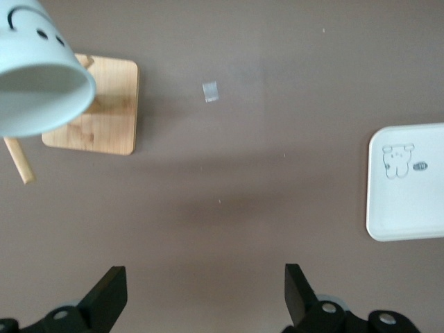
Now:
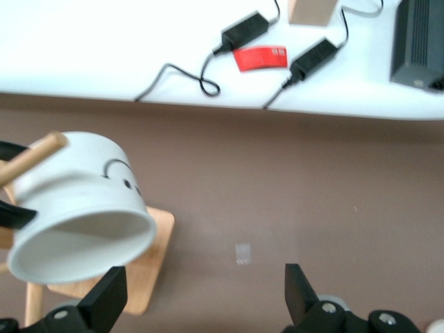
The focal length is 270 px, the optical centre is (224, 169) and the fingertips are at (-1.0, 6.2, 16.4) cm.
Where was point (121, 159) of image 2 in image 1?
[26, 6]
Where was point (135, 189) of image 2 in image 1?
[55, 39]
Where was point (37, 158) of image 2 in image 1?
out of view
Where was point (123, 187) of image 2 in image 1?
[38, 39]
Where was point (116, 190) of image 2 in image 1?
[31, 43]
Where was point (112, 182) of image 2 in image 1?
[21, 34]
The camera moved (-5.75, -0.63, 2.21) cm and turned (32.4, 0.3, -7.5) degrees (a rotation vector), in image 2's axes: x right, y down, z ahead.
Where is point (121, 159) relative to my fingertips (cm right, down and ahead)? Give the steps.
In image 1: (26, 6)
Lens distortion: small
Corrected for the turn = (26, 6) rotated by (-32.4, -0.3, 7.5) degrees = (66, 155)
Shift in x = 66 - 121 = -55 px
Pixels from centre = 66 - 224 = -158 px
Depth = (focal length * move right - pixels from centre * move ahead) / shift = (270 * (-5.75) - (-158) * 2.21) / (-55) = (-1552.5 - (-349.18)) / (-55) = -1203.32 / (-55) = 21.9 cm
Right of the camera = (x - centre x) * depth / focal length = (121 - 224) * 21.9 / 270 = -8.4 cm
Down from the camera = (y - centre y) * depth / focal length = (159 - 169) * 21.9 / 270 = -0.8 cm
From the fingertips = (right, down, depth) - fingertips = (-8.4, -0.8, 21.9) - (-1.0, 6.2, 16.4) = (-7.4, -7.0, 5.5) cm
Between the fingers? no
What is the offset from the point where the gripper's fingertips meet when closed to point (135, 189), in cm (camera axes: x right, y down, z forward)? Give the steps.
In image 1: (55, 39)
Lens distortion: small
Corrected for the turn = (55, 39) rotated by (-32.4, -0.3, 7.5) degrees = (79, 182)
Shift in x = 79 - 135 = -56 px
Pixels from centre = 79 - 224 = -145 px
Depth = (focal length * move right - pixels from centre * move ahead) / shift = (270 * (-5.75) - (-145) * 2.21) / (-56) = (-1552.5 - (-320.45)) / (-56) = -1232.05 / (-56) = 22.0 cm
Right of the camera = (x - centre x) * depth / focal length = (135 - 224) * 22.0 / 270 = -7.3 cm
Down from the camera = (y - centre y) * depth / focal length = (189 - 169) * 22.0 / 270 = 1.6 cm
From the fingertips = (right, down, depth) - fingertips = (-7.3, 1.6, 22.0) - (-1.0, 6.2, 16.4) = (-6.3, -4.6, 5.6) cm
Between the fingers? no
